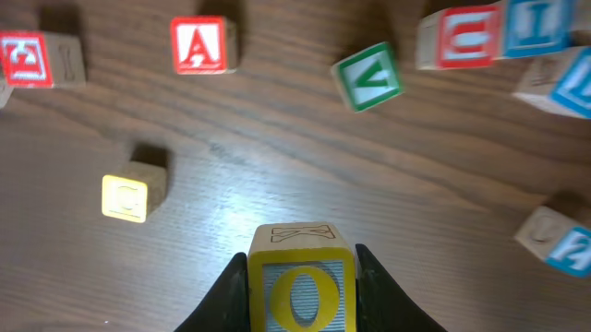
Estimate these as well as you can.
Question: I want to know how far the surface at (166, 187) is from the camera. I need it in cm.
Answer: 22.7 centimeters

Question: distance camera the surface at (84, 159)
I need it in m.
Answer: 0.223 meters

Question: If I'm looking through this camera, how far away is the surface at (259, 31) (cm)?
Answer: 18.9 centimeters

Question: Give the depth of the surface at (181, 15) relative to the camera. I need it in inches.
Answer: 7.4 inches

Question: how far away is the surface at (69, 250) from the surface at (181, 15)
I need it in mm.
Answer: 213 millimeters

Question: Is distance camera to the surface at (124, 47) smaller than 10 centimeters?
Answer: no

